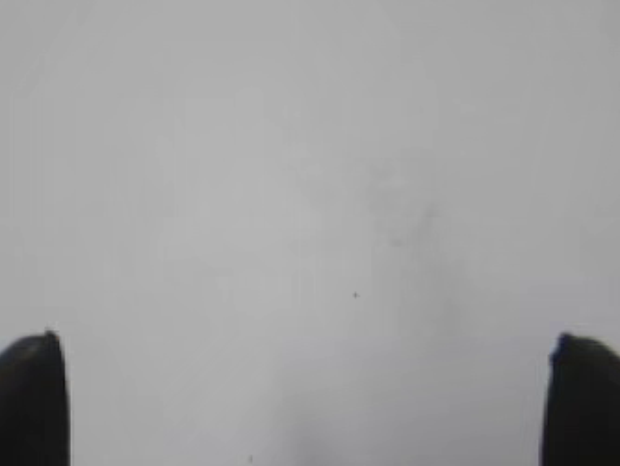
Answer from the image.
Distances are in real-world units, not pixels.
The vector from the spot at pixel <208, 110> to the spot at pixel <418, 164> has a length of 3 in.
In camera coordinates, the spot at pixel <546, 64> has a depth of 12 in.
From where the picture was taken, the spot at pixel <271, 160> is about 12 in away.
